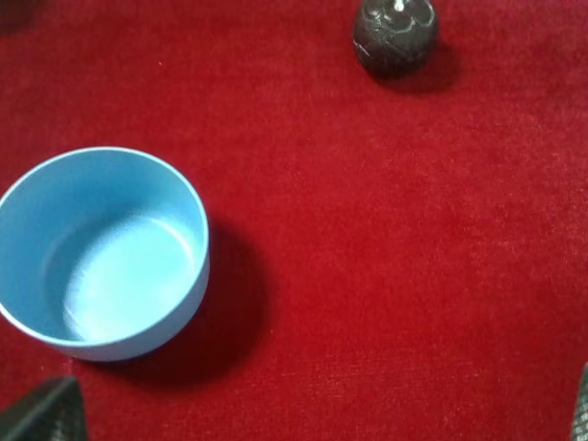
[request] What's the left-right and up-down distance between where the gripper is pointing and the dark brown-purple ball at 393,30?
Options: right by 6.0 cm, then up by 4.5 cm | right by 6.0 cm, then down by 4.5 cm | left by 6.0 cm, then up by 4.5 cm | left by 6.0 cm, then down by 4.5 cm
[reply] right by 6.0 cm, then up by 4.5 cm
[request] Tell me how far the end effector's fingertips are from the blue bowl at 95,246.
Options: 48.7 cm | 30.2 cm
[reply] 30.2 cm
[request] Along the viewing direction, how far away is the dark brown-purple ball at 393,30?
Options: 41.8 cm | 9.2 cm | 4.3 cm | 19.6 cm
[reply] 41.8 cm
